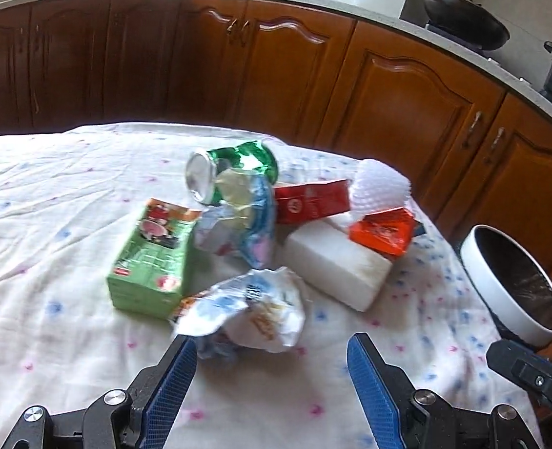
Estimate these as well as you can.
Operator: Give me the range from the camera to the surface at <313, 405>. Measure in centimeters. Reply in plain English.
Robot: About 14.7 cm from the camera.
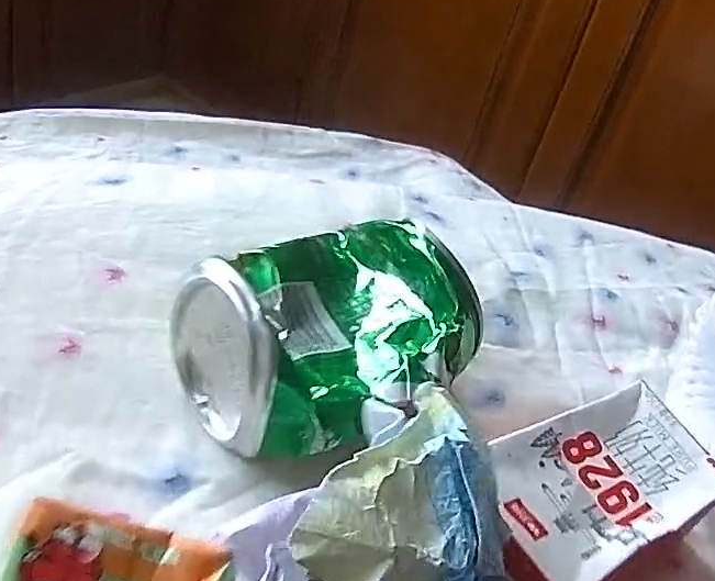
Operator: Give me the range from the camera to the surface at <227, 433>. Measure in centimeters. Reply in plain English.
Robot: About 17.5 cm from the camera.
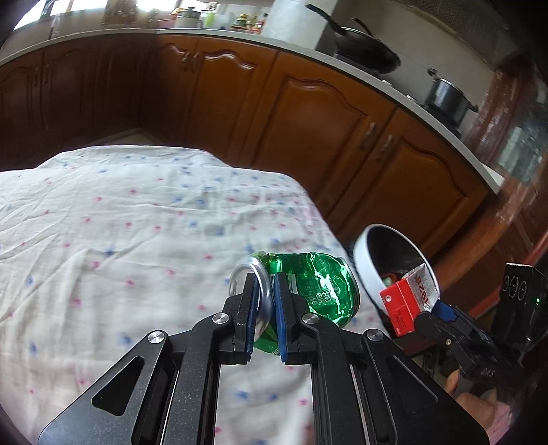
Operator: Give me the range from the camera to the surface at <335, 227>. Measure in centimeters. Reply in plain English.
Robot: About 78.5 cm from the camera.
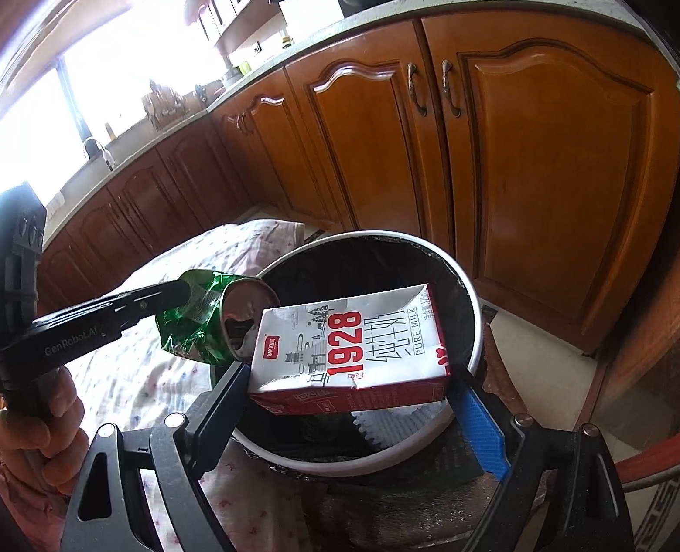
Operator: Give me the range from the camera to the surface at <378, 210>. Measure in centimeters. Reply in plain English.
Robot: About 74.0 cm from the camera.
